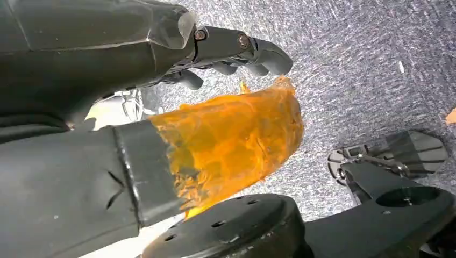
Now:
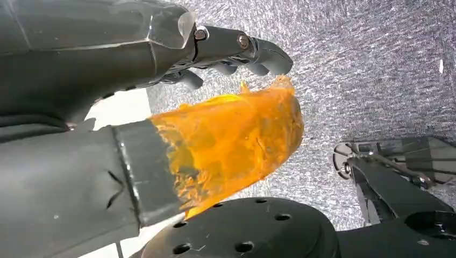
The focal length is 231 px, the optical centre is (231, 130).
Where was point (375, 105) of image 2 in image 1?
[355, 111]
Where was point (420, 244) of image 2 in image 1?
[383, 214]
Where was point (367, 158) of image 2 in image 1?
[358, 161]
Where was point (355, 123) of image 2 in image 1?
[341, 130]
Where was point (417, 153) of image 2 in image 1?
[403, 148]
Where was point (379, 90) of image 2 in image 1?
[355, 96]
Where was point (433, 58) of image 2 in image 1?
[393, 61]
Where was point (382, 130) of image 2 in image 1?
[367, 133]
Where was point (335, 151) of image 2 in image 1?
[329, 160]
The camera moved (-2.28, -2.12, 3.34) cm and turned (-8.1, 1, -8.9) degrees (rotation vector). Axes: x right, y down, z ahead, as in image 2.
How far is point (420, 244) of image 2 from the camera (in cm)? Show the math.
Same point in image 1: (383, 214)
Lens distortion: small
With the camera's turn undone = (383, 214) rotated by (8.1, -1, 8.9) degrees = (359, 199)
Shift in x = 359 - 420 = -61 px
Pixels from centre = 359 - 231 = 128 px
Depth = (focal length * move right - pixels from centre * move ahead) / shift = (231 * (-2.28) - 128 * 3.34) / (-61) = (-526.68 - 427.52) / (-61) = -954.2 / (-61) = 15.6 cm
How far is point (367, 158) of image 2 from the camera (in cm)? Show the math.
Same point in image 1: (358, 161)
Lens distortion: small
With the camera's turn undone = (358, 161) rotated by (8.1, -1, 8.9) degrees = (347, 147)
Shift in x = 347 - 367 = -20 px
Pixels from centre = 347 - 231 = 116 px
Depth = (focal length * move right - pixels from centre * move ahead) / shift = (231 * (-2.28) - 116 * 3.34) / (-20) = (-526.68 - 387.44) / (-20) = -914.12 / (-20) = 45.7 cm
